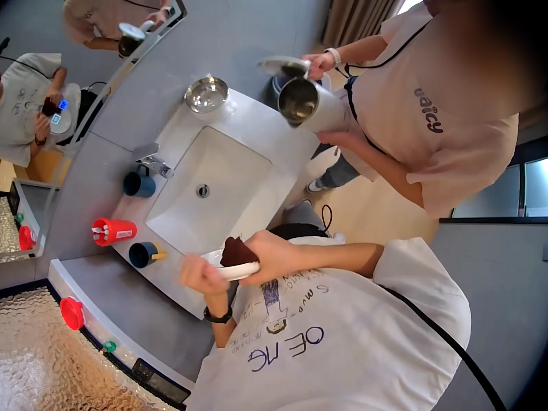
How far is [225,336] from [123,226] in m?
0.510

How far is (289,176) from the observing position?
28.15 inches

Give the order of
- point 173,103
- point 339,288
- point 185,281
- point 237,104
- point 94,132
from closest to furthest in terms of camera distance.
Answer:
point 339,288 < point 185,281 < point 94,132 < point 173,103 < point 237,104

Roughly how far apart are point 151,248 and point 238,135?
489 millimetres

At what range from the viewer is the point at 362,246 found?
0.394 m

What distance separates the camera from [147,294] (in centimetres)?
61.1

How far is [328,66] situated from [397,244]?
1.661ft

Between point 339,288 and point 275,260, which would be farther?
point 275,260

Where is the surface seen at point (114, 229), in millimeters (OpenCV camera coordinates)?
(-503, 70, 526)

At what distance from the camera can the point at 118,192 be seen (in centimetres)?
59.1

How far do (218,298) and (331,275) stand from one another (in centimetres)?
22.1

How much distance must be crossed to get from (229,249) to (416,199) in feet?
1.567

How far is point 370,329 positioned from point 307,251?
19.8cm

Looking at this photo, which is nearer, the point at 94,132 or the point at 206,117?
the point at 94,132

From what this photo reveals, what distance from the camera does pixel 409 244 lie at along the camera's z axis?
347 millimetres

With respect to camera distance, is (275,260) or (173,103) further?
(173,103)

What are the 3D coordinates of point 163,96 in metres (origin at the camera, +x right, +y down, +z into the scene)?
(-0.352, -0.372, 0.564)

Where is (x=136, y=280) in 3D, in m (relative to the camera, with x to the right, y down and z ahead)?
(-0.512, 0.278, 0.632)

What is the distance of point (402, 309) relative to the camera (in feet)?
0.665

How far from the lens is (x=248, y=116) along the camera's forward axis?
701mm

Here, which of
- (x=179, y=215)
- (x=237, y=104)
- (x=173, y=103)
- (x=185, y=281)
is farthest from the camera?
(x=179, y=215)

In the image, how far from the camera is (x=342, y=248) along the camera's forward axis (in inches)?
15.27

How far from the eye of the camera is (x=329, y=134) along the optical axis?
58.4cm
